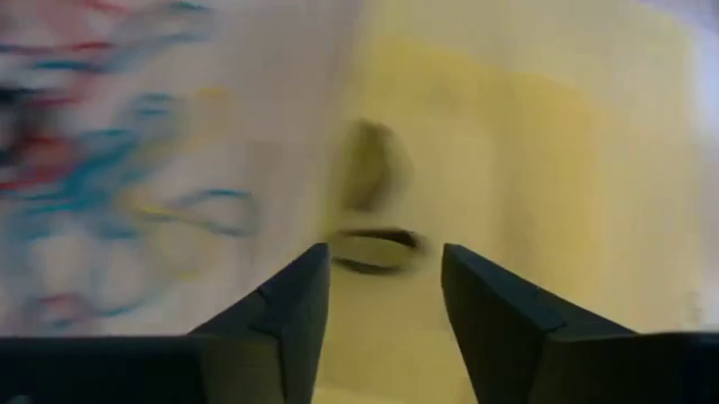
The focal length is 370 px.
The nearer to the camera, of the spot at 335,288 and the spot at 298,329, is the spot at 298,329.
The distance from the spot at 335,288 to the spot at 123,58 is 19.9 centimeters.
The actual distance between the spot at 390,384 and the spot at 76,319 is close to 17.2 centimeters.
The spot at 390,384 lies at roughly 20.2 centimeters from the camera.
